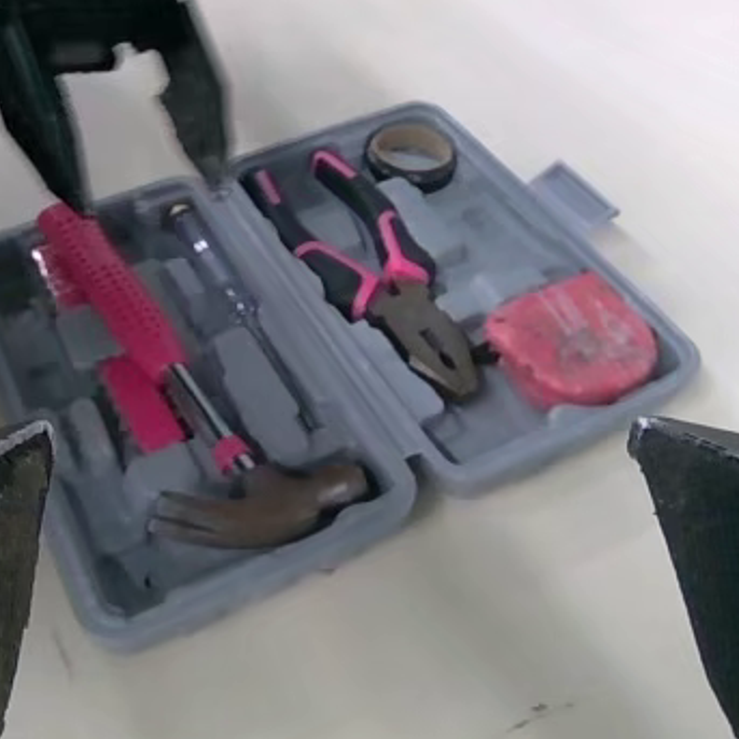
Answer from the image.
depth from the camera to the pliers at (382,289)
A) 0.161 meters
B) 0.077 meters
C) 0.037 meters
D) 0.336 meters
D
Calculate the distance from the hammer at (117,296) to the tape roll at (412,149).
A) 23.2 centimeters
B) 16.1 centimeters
B
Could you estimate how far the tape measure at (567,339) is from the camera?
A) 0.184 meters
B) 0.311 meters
B
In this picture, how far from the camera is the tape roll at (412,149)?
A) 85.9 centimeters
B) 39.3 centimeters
B
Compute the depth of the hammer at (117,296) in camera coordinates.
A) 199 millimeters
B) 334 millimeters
B
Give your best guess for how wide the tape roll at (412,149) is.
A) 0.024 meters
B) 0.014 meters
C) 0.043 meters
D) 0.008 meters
C
